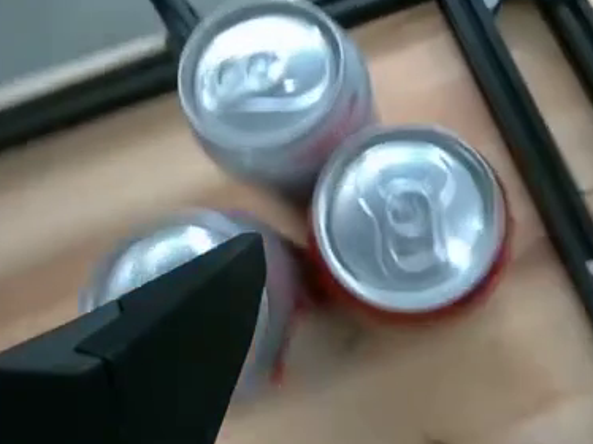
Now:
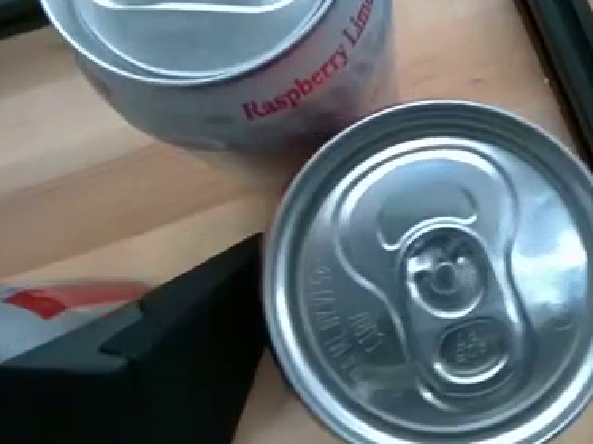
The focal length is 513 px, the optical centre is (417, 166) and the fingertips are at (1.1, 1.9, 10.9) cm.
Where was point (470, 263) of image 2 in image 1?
[420, 207]
